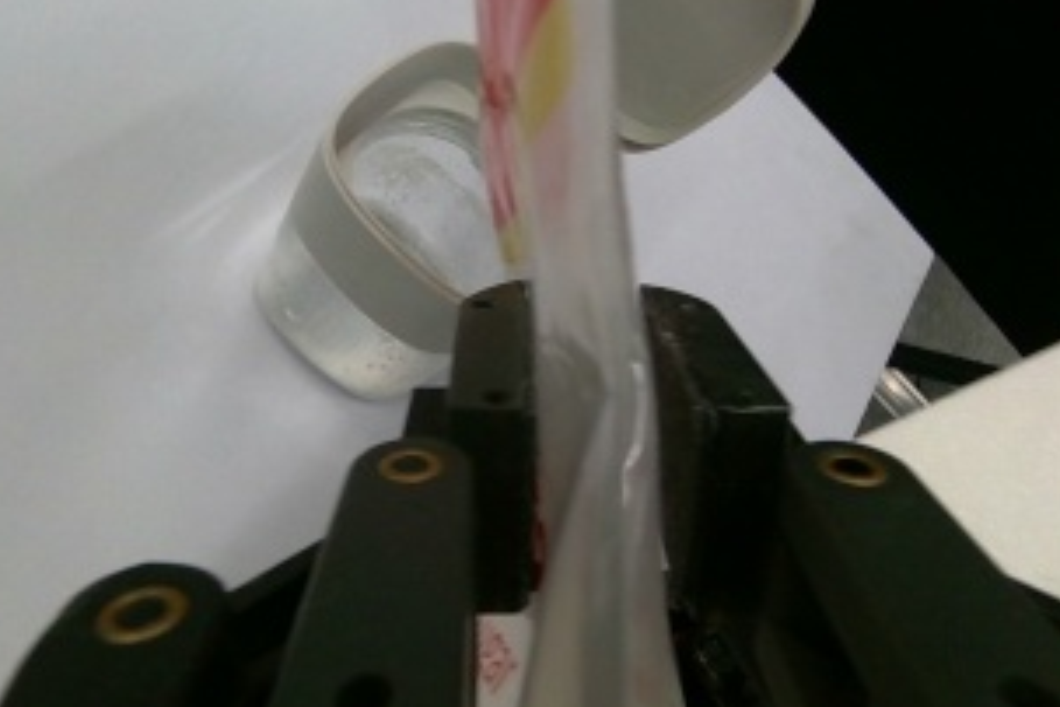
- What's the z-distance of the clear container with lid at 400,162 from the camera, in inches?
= 9.2
